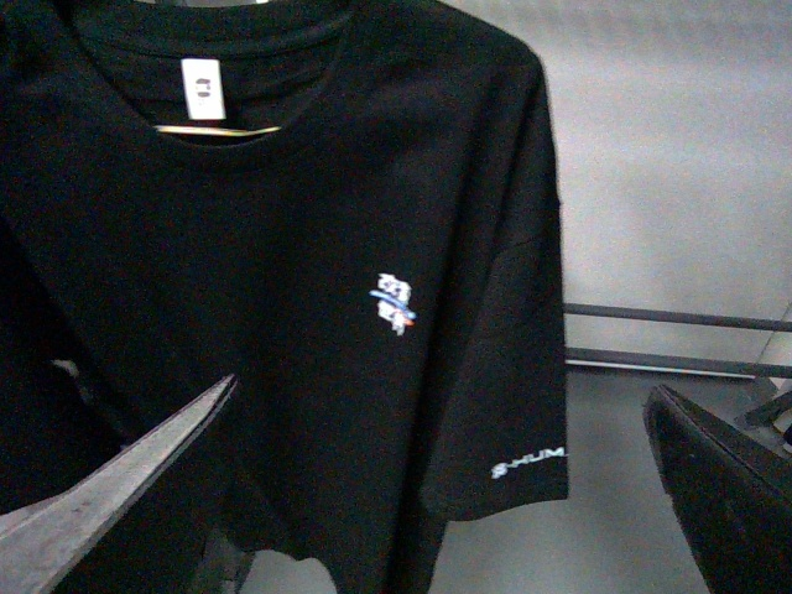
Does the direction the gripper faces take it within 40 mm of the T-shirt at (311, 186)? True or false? false
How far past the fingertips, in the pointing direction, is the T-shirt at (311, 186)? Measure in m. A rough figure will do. 0.21 m in the pointing direction.
